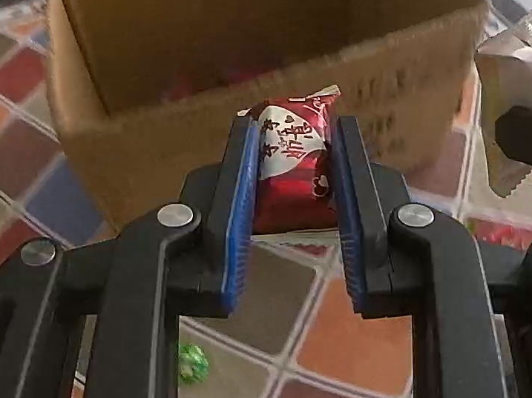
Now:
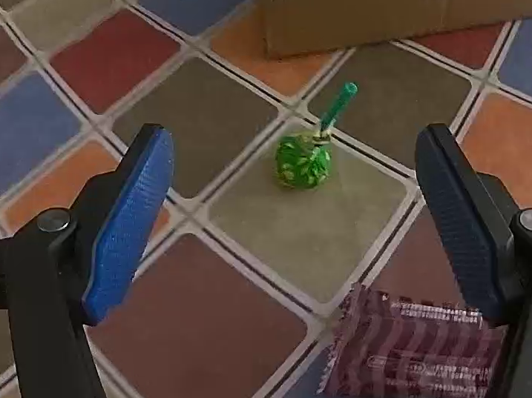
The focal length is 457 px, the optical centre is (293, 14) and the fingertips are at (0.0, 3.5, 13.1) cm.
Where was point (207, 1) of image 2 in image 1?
[82, 210]
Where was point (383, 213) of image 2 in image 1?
[254, 391]
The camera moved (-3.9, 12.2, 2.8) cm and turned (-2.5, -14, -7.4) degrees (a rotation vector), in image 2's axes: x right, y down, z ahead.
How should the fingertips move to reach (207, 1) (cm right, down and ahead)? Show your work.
In image 1: (82, 210)
Lens distortion: too large to triangulate
Depth ~ 30.1 cm
Right of the camera = (x - centre x) * depth / focal length = (207 - 293) * 30.1 / 457 = -5.7 cm
Down from the camera = (y - centre y) * depth / focal length = (1 - 14) * 30.1 / 457 = -0.9 cm
Offset = (right, down, depth) - fingertips = (-5.7, -0.9, 30.1) - (0.0, 3.5, 13.1) = (-5.7, -4.4, 17.0) cm
Would the fingertips close on that exact spot? no
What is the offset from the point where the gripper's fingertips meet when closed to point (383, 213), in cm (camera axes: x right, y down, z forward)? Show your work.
In image 1: (254, 391)
Lens distortion: too large to triangulate
Depth ~ 17.9 cm
Right of the camera ~ 3.8 cm
Down from the camera ~ 8.5 cm
Offset = (right, down, depth) - fingertips = (3.8, 8.5, 17.9) - (0.0, 3.5, 13.1) = (3.8, 5.0, 4.8) cm
Would the fingertips close on that exact spot? no
